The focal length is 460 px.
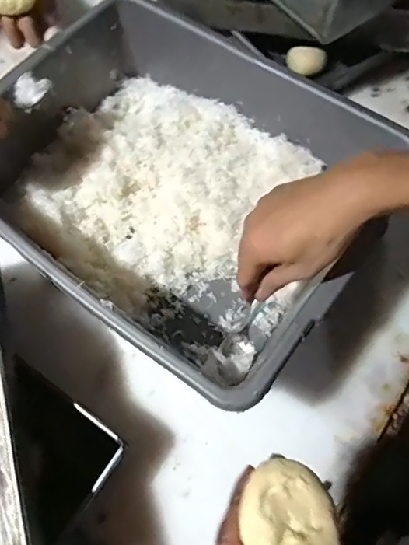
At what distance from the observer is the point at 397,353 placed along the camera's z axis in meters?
0.484

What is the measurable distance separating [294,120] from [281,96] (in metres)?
0.029

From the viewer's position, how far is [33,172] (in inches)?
20.16

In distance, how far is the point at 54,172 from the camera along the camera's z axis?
1.699ft

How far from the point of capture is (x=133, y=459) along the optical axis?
0.439 m

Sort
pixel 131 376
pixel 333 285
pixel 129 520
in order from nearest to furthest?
pixel 333 285 → pixel 129 520 → pixel 131 376

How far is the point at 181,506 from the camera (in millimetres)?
430

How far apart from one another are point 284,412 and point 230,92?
13.96 inches

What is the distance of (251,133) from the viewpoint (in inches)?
21.00

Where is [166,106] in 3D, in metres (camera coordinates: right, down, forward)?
(-0.046, -0.199, 0.538)

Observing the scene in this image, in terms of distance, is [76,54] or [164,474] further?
[76,54]

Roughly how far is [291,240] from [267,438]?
0.722 feet

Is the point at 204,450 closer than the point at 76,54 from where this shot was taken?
Yes

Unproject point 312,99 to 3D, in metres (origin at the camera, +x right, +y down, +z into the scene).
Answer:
(0.108, -0.173, 0.462)

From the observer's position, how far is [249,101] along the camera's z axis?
515mm

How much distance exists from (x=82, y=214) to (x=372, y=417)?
36.1 centimetres

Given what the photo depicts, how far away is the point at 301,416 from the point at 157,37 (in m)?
0.444

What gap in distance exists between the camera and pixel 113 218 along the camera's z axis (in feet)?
1.671

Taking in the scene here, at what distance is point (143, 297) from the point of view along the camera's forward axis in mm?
483

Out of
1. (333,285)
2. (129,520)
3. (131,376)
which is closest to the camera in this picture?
(333,285)

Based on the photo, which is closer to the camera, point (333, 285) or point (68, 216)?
point (333, 285)

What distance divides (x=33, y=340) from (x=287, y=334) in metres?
0.245

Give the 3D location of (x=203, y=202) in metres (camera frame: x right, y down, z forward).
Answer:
(-0.002, -0.076, 0.497)
